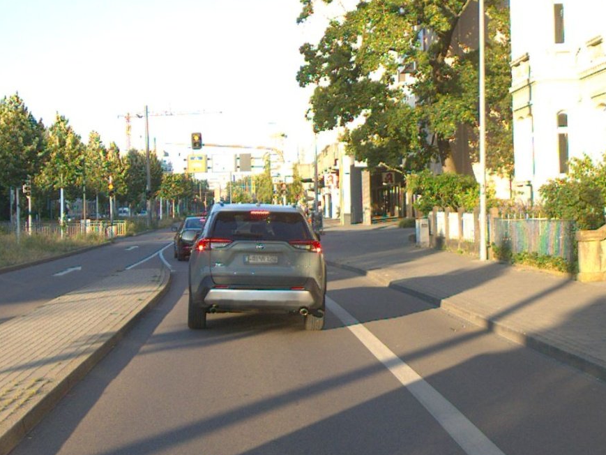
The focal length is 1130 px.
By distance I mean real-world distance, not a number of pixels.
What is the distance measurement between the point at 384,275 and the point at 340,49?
753 inches

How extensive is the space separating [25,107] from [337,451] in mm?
39782

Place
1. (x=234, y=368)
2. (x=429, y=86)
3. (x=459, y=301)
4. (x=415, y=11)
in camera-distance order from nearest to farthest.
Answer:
(x=234, y=368) < (x=459, y=301) < (x=415, y=11) < (x=429, y=86)

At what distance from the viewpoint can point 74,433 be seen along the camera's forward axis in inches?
313

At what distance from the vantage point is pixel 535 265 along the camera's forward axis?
2512 cm

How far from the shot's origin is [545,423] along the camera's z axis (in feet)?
28.1

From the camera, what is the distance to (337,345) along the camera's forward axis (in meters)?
13.5

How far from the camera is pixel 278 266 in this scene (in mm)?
14178

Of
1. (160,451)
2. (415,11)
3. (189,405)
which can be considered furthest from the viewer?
(415,11)

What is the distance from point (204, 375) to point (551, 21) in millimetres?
25781

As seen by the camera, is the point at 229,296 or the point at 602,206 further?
the point at 602,206

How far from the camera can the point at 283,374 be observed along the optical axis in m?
11.1

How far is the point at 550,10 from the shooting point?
112 feet

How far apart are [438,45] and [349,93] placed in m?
4.50

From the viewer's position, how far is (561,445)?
25.6ft

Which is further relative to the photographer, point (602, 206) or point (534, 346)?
point (602, 206)

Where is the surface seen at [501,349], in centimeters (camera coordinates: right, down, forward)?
(236, 138, 1351)

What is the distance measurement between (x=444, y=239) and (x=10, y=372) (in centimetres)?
2827

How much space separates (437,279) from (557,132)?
1132 cm

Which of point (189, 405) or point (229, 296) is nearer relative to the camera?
point (189, 405)

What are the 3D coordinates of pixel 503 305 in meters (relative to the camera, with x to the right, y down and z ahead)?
(3.17, 1.18, 17.96)

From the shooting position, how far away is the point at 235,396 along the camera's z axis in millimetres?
9684

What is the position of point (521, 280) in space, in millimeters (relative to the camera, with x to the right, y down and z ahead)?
(4349, 1010, 22587)
